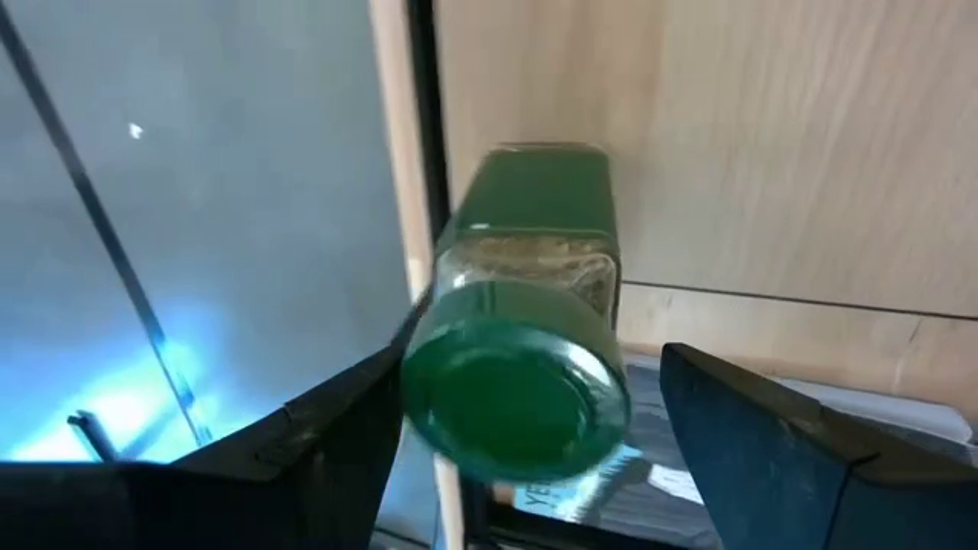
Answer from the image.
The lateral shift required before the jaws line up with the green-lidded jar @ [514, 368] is 0.007 m left.
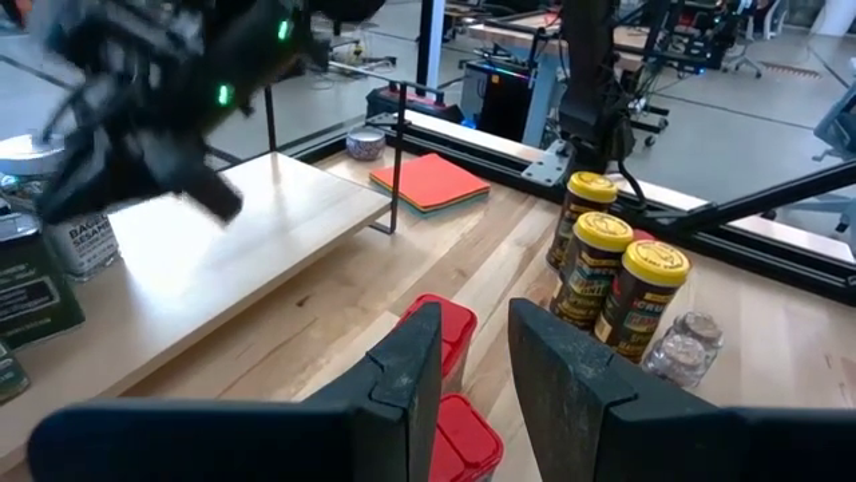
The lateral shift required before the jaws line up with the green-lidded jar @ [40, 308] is 0.276 m left.
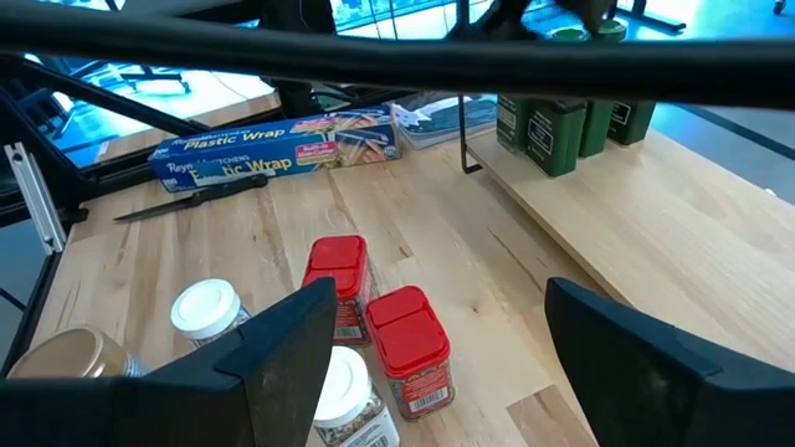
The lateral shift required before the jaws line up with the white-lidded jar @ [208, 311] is 0.149 m left.
